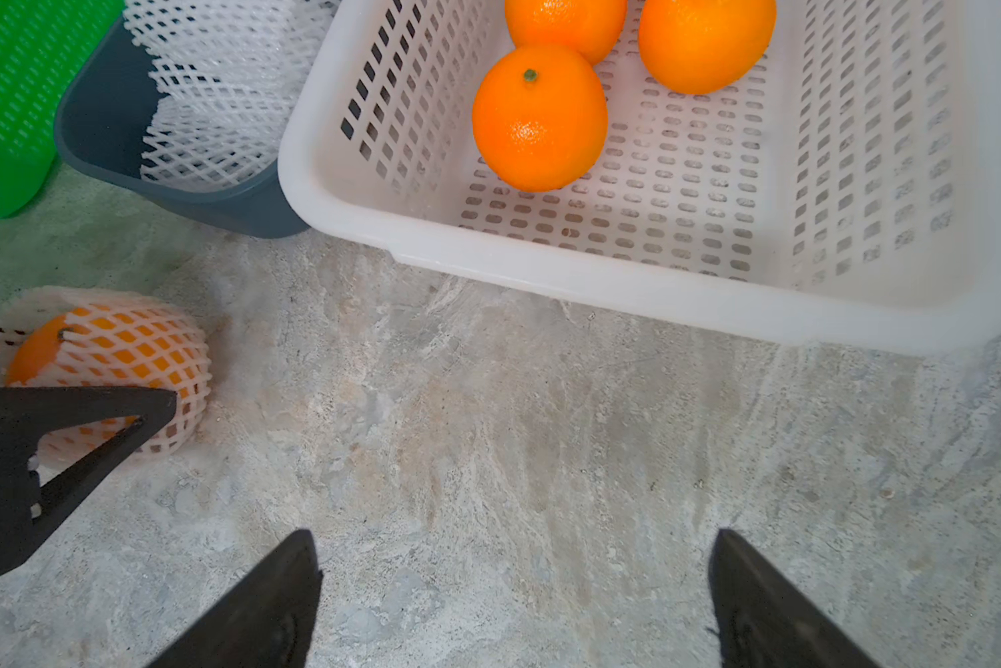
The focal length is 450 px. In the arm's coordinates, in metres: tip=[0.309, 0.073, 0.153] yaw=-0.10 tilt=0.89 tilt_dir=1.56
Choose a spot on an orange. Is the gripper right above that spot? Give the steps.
Orange: at (34, 353)
Where the gripper would land: (539, 526)
Error right in the image ≈ -0.249 m
Error up in the image ≈ 0.072 m
Image right, in the arm's axes = (cos(yaw), sin(yaw)) = (cos(-0.10), sin(-0.10)) = (0.995, -0.100)
Image up, in the arm's axes = (-sin(yaw), cos(yaw)) = (0.100, 0.995)
Move = error right · image right + error up · image up = -0.249 · (0.995, -0.100) + 0.072 · (0.100, 0.995) = (-0.241, 0.097) m
New position = tip + move = (0.309, 0.073) + (-0.241, 0.097) = (0.068, 0.170) m
Distance to move = √((-0.241)² + 0.097²) = 0.260 m
Lined up (within 0.02 m)? 0.260 ≥ 0.02, so no
